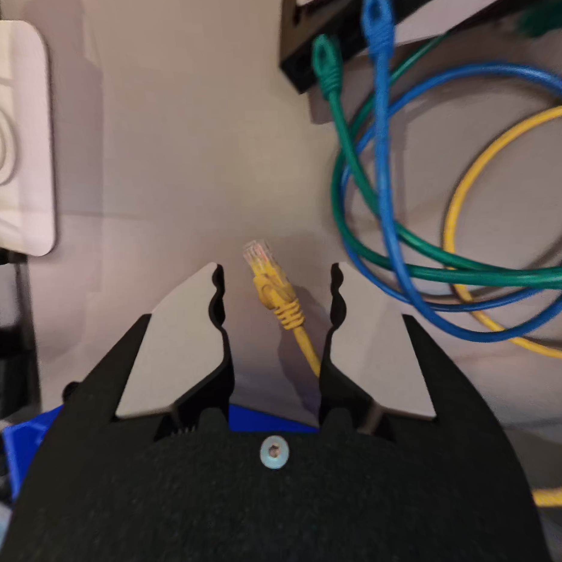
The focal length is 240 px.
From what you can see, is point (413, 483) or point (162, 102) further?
point (162, 102)

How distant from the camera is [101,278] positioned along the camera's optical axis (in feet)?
0.88

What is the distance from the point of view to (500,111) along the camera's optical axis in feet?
0.53

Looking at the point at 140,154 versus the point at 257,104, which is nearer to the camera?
the point at 257,104

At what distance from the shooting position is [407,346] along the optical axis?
0.08 metres

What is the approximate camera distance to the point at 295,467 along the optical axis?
0.152 feet

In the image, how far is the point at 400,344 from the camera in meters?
0.08

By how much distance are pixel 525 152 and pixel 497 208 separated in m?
0.04

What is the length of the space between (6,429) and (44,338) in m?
0.15

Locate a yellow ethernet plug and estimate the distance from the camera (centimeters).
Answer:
(266, 275), 10.3 centimeters

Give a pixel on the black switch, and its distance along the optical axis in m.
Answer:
[298,65], 0.147 m

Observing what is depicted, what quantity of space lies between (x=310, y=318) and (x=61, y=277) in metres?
0.29

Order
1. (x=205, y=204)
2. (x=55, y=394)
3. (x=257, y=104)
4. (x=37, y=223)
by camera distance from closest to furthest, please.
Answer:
1. (x=257, y=104)
2. (x=205, y=204)
3. (x=37, y=223)
4. (x=55, y=394)

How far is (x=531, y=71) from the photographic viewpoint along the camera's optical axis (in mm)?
146

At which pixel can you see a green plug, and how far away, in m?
(324, 62), 0.131 m

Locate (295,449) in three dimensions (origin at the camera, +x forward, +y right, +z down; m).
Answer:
(0.049, 0.003, 0.034)

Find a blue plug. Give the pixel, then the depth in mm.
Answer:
[377, 34], 111 mm

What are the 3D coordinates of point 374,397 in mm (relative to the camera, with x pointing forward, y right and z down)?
(63, 24, 30)

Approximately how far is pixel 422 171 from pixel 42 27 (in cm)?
37.0

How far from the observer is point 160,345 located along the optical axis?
7.7 cm

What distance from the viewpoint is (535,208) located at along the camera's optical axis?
166 mm
